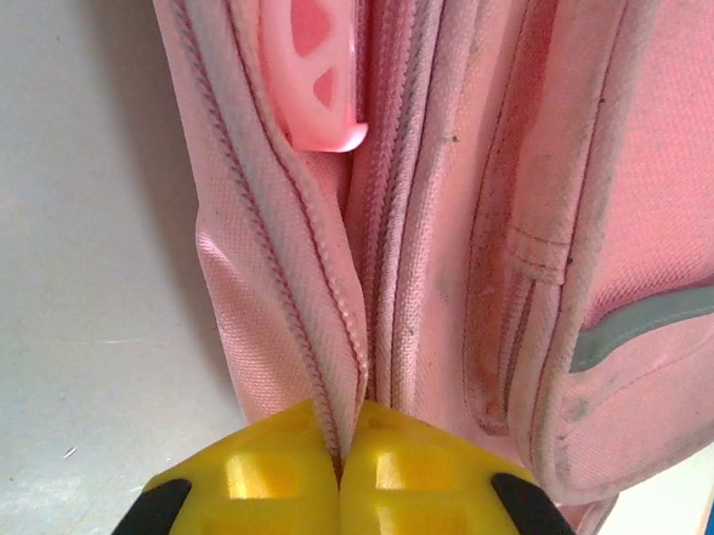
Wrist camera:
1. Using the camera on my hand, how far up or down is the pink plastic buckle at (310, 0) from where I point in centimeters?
Approximately 7.4 centimetres up.
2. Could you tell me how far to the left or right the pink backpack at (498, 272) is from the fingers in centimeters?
From here, 3.9 centimetres right.
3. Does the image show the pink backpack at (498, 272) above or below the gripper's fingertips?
In the image, the pink backpack at (498, 272) is above the gripper's fingertips.
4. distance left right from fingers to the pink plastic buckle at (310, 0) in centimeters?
Approximately 0.6 centimetres left.
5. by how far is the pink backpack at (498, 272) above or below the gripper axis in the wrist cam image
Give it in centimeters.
1.3 centimetres up relative to the gripper axis.
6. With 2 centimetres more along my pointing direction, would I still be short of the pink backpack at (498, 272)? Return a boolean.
true
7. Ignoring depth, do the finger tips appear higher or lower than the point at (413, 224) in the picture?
In the picture, the finger tips appear lower than the point at (413, 224).
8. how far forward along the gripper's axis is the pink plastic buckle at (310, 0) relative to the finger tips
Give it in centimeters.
Close to 2.4 centimetres.
